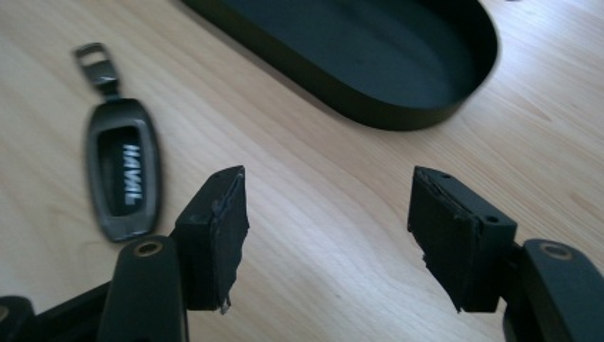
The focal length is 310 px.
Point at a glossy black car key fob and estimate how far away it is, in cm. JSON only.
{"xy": [123, 151], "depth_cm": 17.5}
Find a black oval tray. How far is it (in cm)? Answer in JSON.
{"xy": [393, 59], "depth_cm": 25.0}
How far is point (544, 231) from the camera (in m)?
0.206
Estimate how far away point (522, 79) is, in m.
0.261
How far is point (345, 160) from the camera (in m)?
0.209
